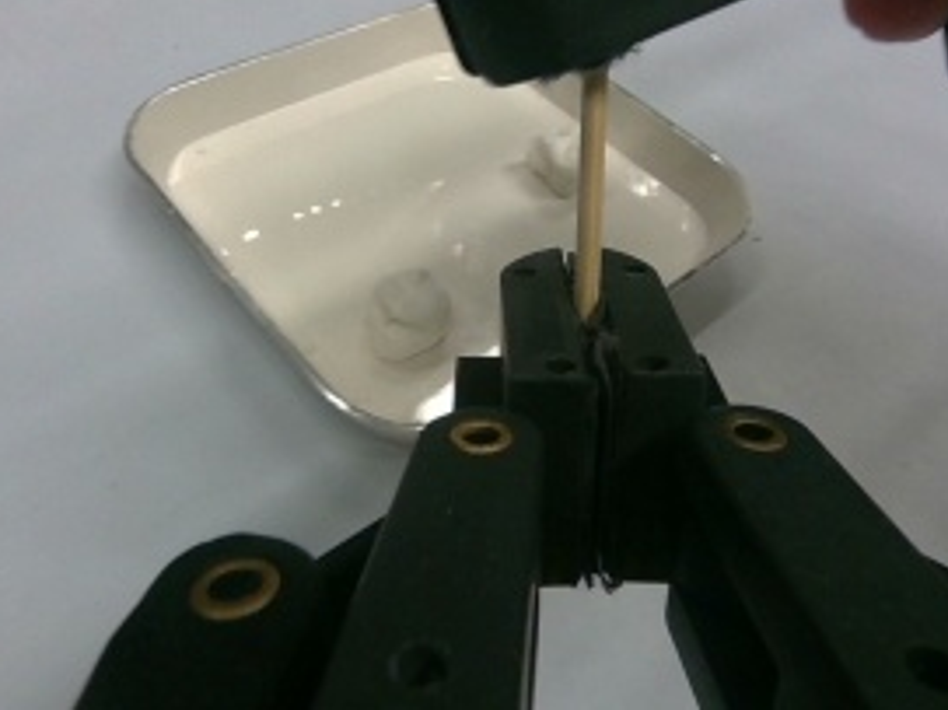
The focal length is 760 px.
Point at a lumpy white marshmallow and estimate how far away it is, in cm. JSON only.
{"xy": [411, 313], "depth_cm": 21.1}
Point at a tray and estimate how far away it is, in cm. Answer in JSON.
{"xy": [334, 155], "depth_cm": 25.0}
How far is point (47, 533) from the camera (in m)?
0.16
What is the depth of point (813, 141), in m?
0.29
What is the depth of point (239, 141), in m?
0.25
